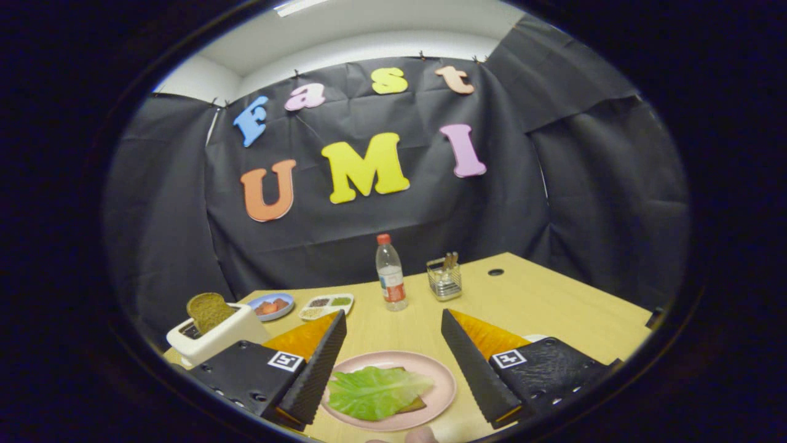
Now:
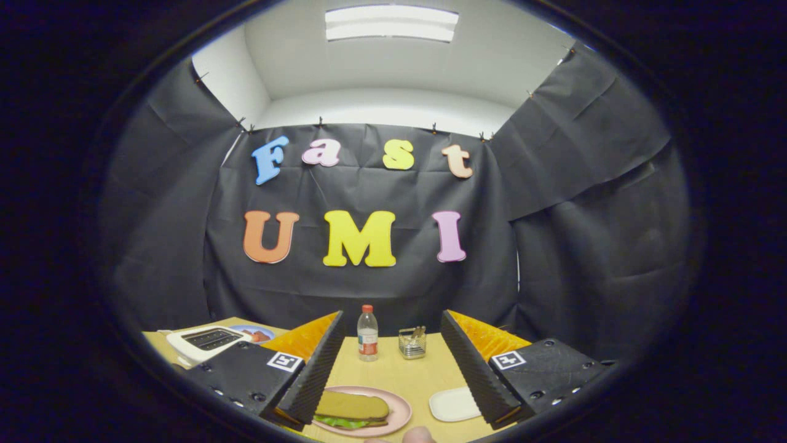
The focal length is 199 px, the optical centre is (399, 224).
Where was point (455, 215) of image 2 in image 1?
[465, 128]
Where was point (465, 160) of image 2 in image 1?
[463, 78]
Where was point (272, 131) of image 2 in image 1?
[249, 97]
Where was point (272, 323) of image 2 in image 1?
[291, 285]
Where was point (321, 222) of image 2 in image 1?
[319, 159]
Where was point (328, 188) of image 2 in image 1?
[319, 126]
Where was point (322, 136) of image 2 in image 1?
[302, 84]
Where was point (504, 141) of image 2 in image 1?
[500, 62]
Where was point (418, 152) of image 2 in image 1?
[410, 76]
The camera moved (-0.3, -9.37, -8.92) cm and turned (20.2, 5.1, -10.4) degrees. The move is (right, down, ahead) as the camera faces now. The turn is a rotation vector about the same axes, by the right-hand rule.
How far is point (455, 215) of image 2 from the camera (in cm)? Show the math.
Same point in image 1: (465, 128)
Lens distortion: too large to triangulate
Depth by eye ≈ 107.1 cm
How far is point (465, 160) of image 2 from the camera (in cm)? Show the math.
Same point in image 1: (463, 78)
Lens distortion: too large to triangulate
Depth by eye ≈ 120.9 cm
